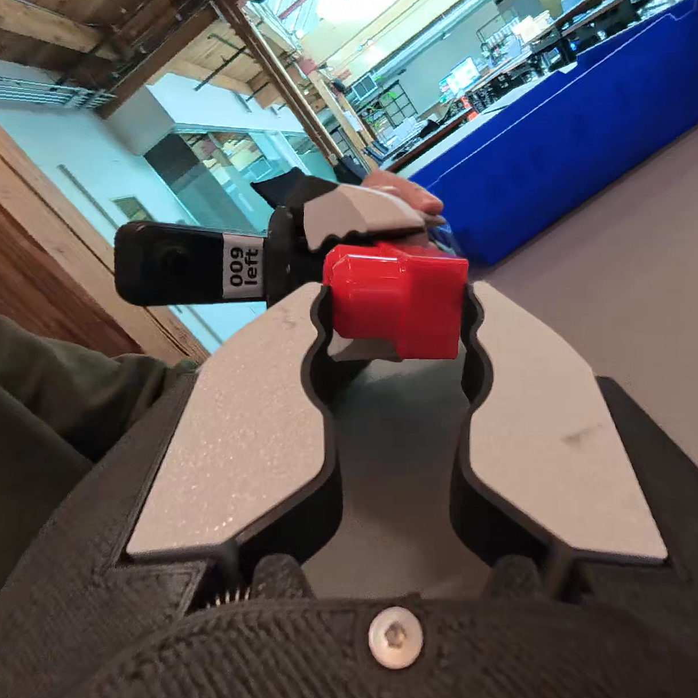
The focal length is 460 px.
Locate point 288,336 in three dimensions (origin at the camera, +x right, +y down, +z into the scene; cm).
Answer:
(-1.3, -0.3, 10.5)

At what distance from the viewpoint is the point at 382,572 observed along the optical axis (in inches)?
8.77

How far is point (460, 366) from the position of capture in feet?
1.073

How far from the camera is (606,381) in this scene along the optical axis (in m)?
0.087

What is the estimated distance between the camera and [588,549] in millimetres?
62

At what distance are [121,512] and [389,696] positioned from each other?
0.045 m

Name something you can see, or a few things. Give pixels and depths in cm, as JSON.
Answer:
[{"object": "block", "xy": [397, 305], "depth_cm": 13.5}]

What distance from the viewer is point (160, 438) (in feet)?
0.273

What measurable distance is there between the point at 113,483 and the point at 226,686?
0.038 m

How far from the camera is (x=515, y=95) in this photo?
134.5 cm

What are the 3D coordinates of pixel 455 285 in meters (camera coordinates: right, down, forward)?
(0.032, -0.019, 0.132)

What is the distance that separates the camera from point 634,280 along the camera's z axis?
0.880ft

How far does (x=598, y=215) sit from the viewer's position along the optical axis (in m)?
0.375

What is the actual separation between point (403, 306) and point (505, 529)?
0.078 metres
